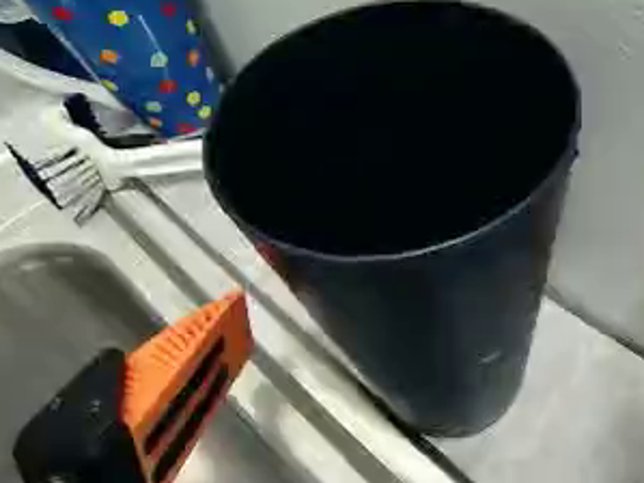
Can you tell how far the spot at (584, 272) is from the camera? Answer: 0.218 m
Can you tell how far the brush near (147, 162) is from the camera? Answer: 0.356 m
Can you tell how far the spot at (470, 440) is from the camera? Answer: 0.231 m
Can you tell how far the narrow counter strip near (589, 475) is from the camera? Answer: 0.207 m
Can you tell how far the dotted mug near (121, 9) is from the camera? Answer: 0.316 m
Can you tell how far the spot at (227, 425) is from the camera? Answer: 0.276 m
